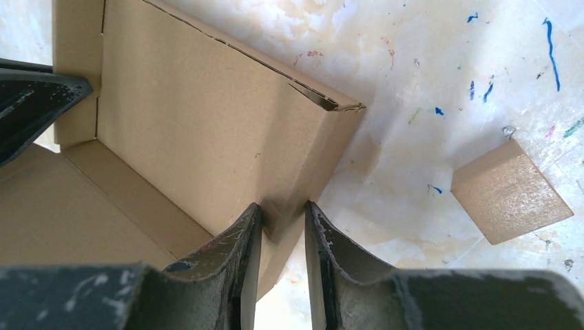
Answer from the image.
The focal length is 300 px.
**When the gripper slides sideways to push the tiny wooden cube at x=512, y=202, which side of the gripper leads, right or left, from the camera's view?**
right

**In a left-right flipped copy of this image, is the tiny wooden cube at x=512, y=202 to the right or left of the gripper?**
left

